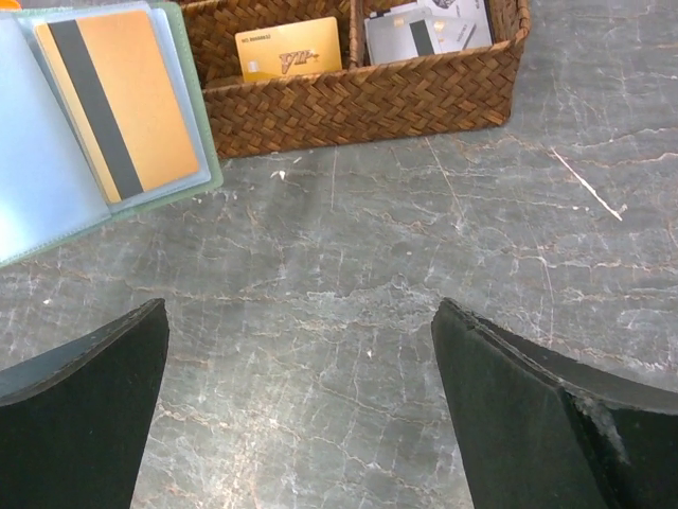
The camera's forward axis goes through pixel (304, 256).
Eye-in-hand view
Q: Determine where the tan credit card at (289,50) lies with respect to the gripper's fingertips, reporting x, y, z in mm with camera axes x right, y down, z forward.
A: [-11, -187, 229]
